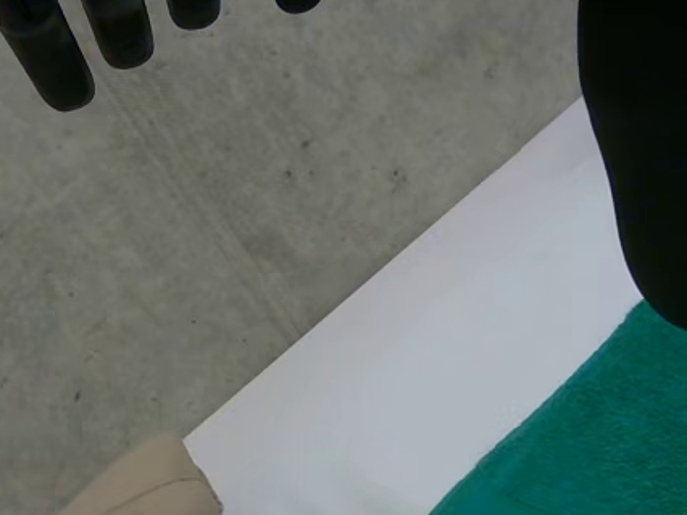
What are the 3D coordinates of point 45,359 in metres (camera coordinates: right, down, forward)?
(-0.277, 0.095, 0.577)

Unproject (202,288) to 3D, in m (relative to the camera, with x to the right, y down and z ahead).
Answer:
(-0.145, 0.032, 0.646)

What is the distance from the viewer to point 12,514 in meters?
0.560

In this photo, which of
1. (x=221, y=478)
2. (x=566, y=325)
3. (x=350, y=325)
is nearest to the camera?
(x=566, y=325)

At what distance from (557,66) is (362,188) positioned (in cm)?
35.6

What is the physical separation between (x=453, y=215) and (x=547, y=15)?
0.339 meters

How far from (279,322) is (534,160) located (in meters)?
0.353

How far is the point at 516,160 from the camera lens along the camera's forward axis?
80.3cm

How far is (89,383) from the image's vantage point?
0.594 m

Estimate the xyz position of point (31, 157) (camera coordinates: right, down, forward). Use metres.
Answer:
(-0.292, -0.093, 0.576)

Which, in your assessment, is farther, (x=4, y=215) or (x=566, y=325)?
(x=4, y=215)

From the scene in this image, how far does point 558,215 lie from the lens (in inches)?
21.90

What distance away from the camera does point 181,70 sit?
64.3 centimetres

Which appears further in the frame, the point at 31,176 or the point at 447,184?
the point at 447,184

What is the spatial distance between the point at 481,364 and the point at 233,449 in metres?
0.234

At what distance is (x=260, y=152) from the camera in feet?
2.228

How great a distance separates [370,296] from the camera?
2.214ft

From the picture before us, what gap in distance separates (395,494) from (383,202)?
44.0 centimetres

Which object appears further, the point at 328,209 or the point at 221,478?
the point at 328,209

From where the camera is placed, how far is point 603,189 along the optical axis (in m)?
0.546

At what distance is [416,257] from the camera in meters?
0.698

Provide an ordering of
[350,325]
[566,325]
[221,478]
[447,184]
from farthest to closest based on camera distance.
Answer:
[447,184] → [350,325] → [221,478] → [566,325]

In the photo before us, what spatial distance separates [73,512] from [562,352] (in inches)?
11.81
